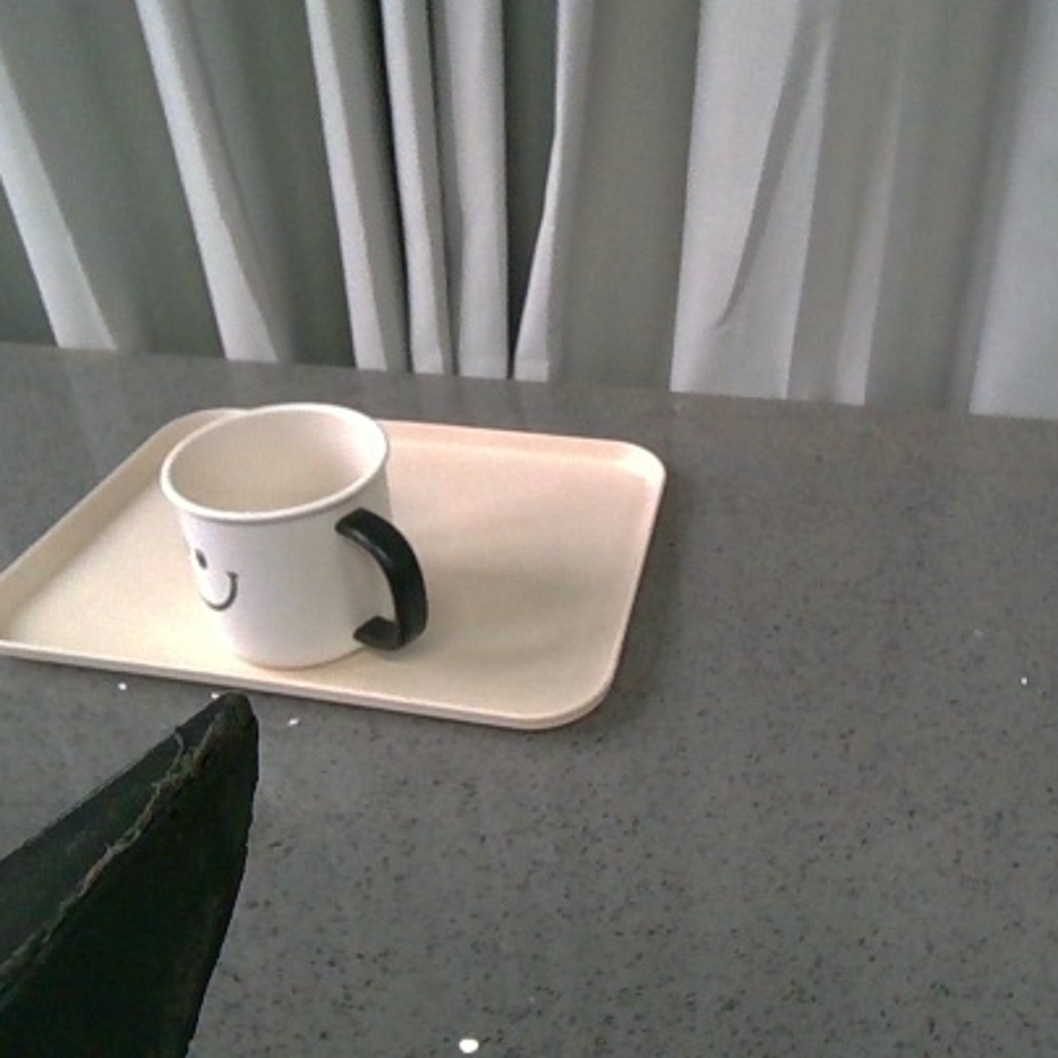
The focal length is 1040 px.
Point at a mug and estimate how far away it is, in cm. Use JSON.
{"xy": [304, 568], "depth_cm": 43.0}
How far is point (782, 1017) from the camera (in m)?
0.33
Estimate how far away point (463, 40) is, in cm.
58.2
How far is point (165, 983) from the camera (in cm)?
8.2
